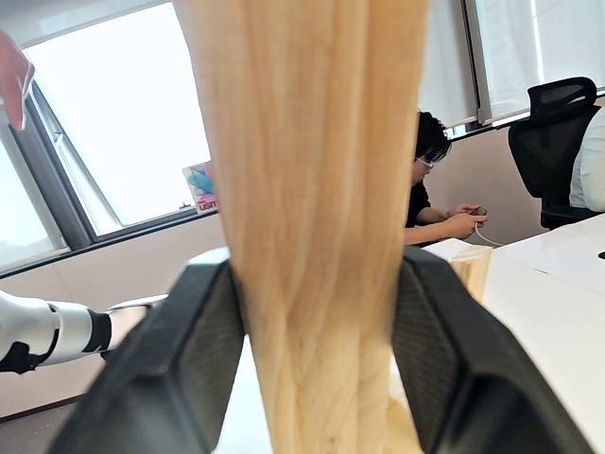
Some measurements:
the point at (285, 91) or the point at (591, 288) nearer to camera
Checking the point at (285, 91) against the point at (591, 288), the one with less depth is the point at (285, 91).

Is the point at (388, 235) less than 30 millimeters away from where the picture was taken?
No

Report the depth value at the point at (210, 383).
In this image, the depth of the point at (210, 383) is roughly 66 millimeters.

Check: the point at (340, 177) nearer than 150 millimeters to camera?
Yes

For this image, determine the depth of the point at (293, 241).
The distance between the camera and the point at (293, 241) comes out to 68 millimeters.

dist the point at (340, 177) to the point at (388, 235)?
Straight-line distance, the point at (340, 177) to the point at (388, 235): 19 millimeters.

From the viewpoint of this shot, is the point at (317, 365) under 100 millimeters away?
Yes

